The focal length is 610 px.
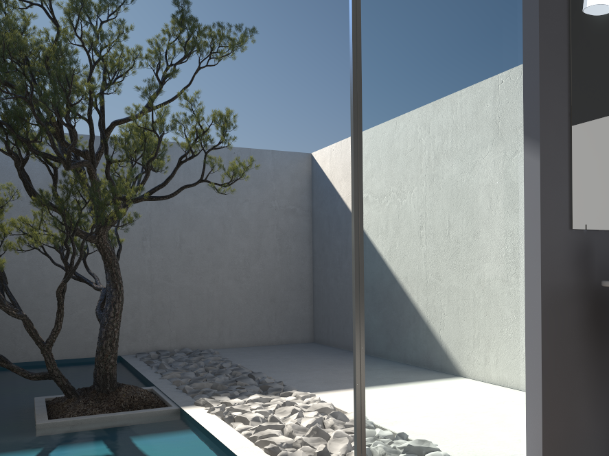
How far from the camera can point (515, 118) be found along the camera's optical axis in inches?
112

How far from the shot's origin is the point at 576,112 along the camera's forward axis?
9.29 feet

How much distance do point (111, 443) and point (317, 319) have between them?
5033 mm

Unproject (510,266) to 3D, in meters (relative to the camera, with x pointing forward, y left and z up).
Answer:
(2.77, -0.95, -0.18)

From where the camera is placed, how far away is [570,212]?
2.79 m

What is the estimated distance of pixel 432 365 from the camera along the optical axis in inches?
101

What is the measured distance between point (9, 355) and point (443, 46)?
21.1 ft

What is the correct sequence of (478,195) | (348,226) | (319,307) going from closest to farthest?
(478,195)
(348,226)
(319,307)

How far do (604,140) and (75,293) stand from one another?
6.35m

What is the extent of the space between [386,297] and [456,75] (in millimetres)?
1036

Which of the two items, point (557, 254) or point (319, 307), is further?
point (319, 307)

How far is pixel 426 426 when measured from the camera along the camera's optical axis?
253 cm

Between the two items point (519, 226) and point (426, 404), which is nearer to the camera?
point (426, 404)

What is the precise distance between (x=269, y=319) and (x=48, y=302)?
9.36ft

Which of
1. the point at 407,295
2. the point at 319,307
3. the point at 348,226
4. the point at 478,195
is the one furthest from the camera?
the point at 319,307

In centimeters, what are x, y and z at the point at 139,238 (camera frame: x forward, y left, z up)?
(784, 211, -15)

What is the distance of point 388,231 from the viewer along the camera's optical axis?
99.0 inches

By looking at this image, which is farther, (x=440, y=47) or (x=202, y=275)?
(x=202, y=275)

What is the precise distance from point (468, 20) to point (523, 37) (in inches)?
12.0

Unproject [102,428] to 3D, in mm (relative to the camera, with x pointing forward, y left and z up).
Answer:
(4199, 1415, -1404)

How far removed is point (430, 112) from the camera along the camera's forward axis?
104 inches

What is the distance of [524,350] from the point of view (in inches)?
109

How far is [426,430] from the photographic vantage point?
8.29ft
